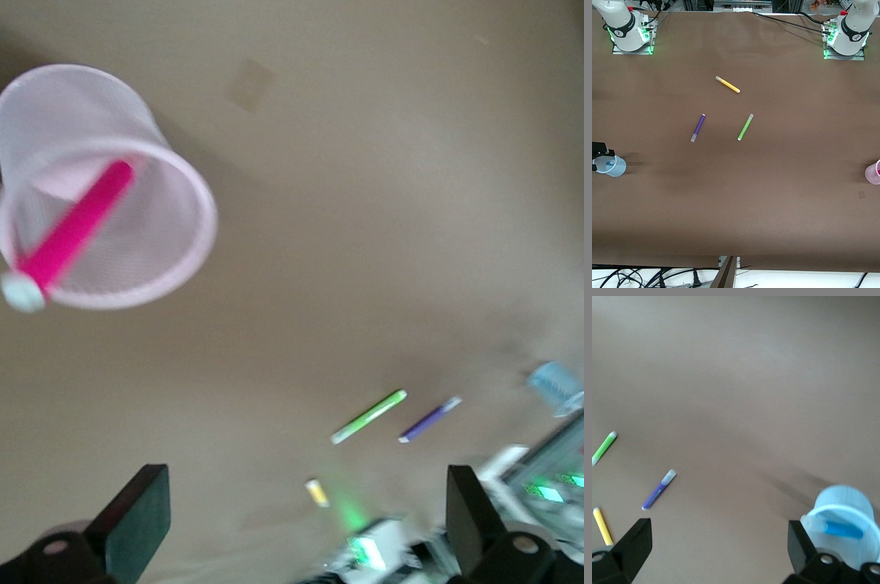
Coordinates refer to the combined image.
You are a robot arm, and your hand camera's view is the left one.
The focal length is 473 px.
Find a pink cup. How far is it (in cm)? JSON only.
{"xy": [173, 158], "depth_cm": 20.7}
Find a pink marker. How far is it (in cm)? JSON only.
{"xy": [74, 231], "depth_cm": 21.9}
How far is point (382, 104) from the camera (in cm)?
36.4
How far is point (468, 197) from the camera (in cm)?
50.0
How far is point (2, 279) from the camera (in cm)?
30.6
